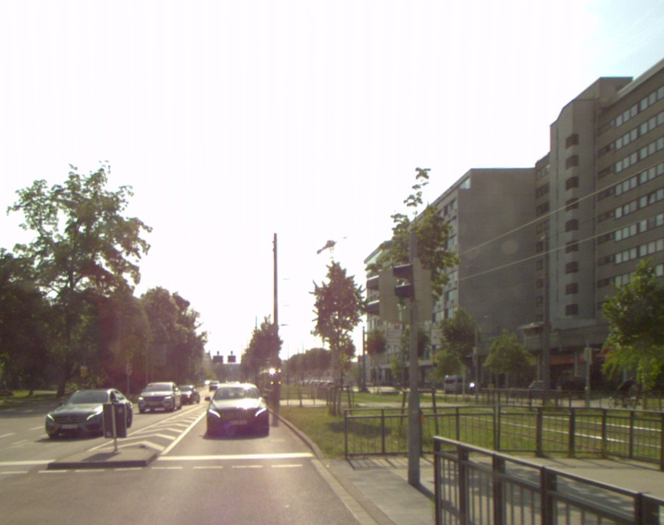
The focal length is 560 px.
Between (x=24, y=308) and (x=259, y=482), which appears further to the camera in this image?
(x=24, y=308)

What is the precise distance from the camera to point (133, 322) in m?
48.1

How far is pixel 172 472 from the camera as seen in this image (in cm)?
933

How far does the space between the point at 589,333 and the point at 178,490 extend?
56.9 metres

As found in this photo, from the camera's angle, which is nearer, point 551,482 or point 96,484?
point 96,484

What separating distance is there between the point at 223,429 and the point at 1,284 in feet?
99.2

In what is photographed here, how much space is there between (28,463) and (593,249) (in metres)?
81.6

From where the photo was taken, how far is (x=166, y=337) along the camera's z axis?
56.6 m

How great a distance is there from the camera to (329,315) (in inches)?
867

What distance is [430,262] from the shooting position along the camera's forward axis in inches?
531

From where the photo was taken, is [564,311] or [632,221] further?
[564,311]

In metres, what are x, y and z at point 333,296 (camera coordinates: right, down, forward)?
(-0.17, 1.34, 22.18)

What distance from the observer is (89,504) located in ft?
22.0

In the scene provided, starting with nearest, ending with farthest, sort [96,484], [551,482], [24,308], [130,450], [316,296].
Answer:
[96,484] < [551,482] < [130,450] < [316,296] < [24,308]

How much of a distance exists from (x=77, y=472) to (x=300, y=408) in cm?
1876

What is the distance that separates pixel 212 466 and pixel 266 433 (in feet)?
20.0

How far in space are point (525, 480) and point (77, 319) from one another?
4278 centimetres

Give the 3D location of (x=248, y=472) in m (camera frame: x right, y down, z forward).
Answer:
(-1.54, 3.71, 9.46)

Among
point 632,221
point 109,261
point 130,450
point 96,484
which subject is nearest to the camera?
point 96,484

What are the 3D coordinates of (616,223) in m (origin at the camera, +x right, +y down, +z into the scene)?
(33.17, -3.67, 78.29)

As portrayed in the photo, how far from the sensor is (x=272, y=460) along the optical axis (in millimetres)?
10982

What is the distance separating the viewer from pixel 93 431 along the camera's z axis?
48.7 feet

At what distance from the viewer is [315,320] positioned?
22.4 meters
